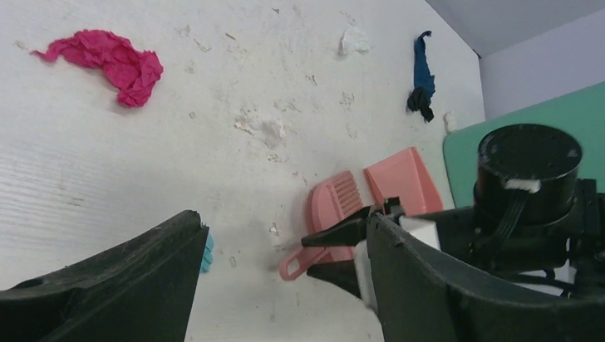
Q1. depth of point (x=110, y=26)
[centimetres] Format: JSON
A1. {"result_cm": 30.4}

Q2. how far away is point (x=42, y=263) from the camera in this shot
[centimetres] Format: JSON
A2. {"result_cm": 24.0}

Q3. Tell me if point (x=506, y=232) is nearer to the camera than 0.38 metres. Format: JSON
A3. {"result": true}

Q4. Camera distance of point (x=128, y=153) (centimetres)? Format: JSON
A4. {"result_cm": 29.4}

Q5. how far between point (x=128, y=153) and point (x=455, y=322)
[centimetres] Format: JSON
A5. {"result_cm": 29.0}

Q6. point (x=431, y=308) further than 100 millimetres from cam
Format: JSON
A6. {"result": false}

